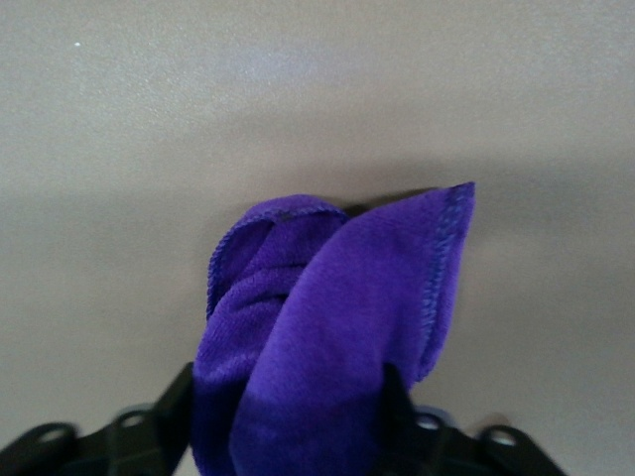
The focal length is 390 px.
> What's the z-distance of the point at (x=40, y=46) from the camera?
~14.7 cm
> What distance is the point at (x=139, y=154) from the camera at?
~15.6 cm
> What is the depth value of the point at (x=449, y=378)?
~17.6 cm
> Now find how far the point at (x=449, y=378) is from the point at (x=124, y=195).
~16.5 cm
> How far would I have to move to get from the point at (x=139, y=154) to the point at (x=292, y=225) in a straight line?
~7.1 cm
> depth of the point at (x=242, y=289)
~13.5 cm
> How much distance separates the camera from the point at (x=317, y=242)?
~14.3 cm
